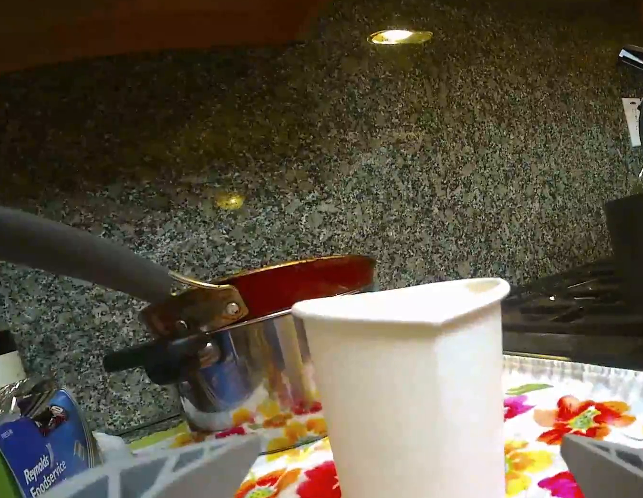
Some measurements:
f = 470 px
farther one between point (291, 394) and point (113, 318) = point (113, 318)
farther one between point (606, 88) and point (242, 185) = point (606, 88)
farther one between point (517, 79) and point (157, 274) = point (517, 79)
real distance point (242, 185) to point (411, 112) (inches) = 11.7
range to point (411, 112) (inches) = 29.3
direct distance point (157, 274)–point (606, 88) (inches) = 40.4
